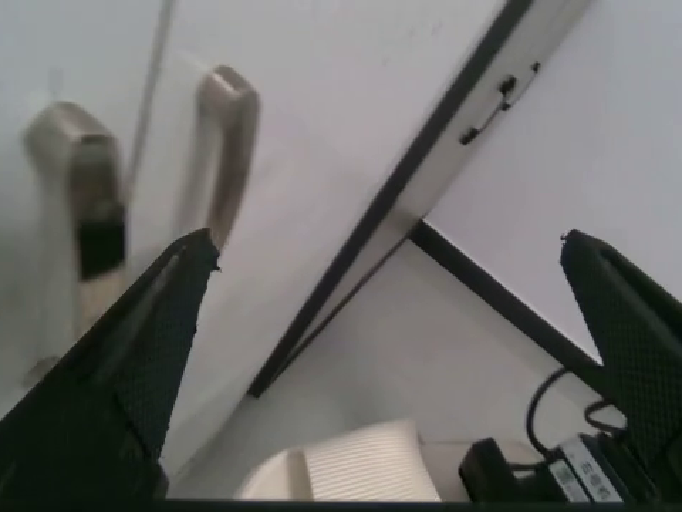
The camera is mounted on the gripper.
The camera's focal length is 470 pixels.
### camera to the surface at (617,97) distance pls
Around 94.6 cm.

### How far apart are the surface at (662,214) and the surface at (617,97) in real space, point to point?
I'd say 28.1 cm.

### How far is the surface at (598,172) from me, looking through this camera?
Around 102.4 cm.

